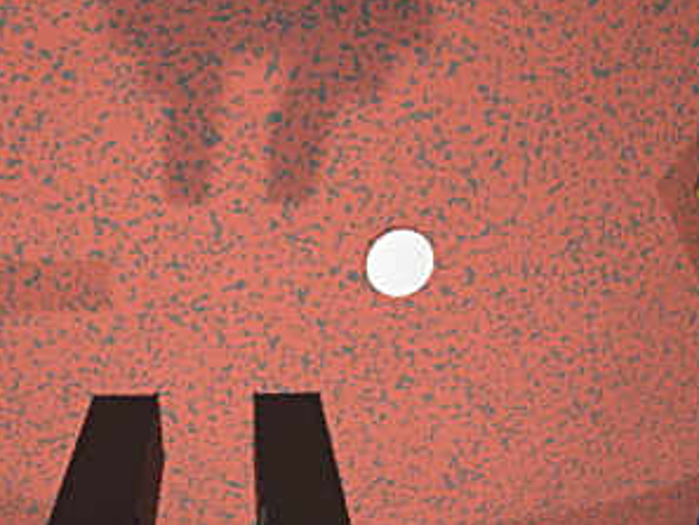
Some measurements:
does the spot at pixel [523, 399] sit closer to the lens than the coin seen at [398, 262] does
nope
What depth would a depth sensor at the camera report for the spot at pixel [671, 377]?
9.1 in
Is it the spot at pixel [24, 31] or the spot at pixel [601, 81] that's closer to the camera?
the spot at pixel [24, 31]
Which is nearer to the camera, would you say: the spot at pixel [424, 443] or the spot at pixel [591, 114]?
the spot at pixel [591, 114]
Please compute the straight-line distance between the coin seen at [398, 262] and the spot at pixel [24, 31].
5.5 in
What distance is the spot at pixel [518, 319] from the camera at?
8.0 in
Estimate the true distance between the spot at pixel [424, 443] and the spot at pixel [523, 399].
1.7 in
